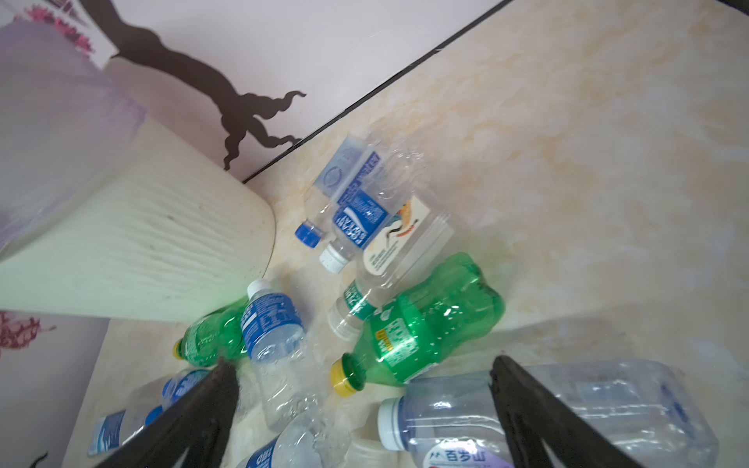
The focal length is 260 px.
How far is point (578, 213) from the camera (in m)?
0.226
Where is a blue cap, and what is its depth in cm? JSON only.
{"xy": [305, 233], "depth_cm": 33.5}
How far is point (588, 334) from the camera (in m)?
0.193
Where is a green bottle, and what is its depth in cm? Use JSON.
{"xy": [448, 311], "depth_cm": 19.6}
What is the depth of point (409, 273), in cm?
23.8
